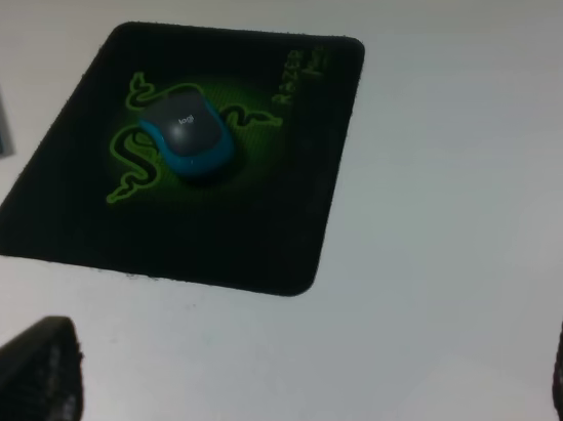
**So how far away from us is the surface at (549, 118) in this picture, in millimeters? Roughly is fine. Answer in a sentence.**
It's about 489 mm away.

**What's the distance from my viewpoint to the surface at (6, 397), in millimeters? Roughly is fine. Answer in a sentence.**
I'd estimate 100 mm.

**So how far is the surface at (549, 118) from the surface at (197, 365), in millimeters? Roughly is fine. Tell me briefly.**
Close to 327 mm.

**Please tell me the depth of the surface at (197, 365) as seen from the camera. Answer in millimeters. Roughly is fine. Tell me briefly.**
About 393 mm.

**How far is the surface at (64, 152) away from the surface at (6, 397), in millimeters? Roughly is fine. Tell me briefly.**
Approximately 445 mm.

**what depth is the surface at (485, 263) at
Answer in millimeters. Roughly is fine. Tell me briefly.**
Estimated at 416 mm.

**If I'm looking through this camera, how far away is the surface at (240, 159), in millimeters? Roughly is fine. Answer in a sentence.**
I'd say 493 mm.

**Measure the surface at (485, 263) to the surface at (35, 354), straight line. Answer in millimeters. Roughly is fine. Tell me briefly.**
Around 356 mm.

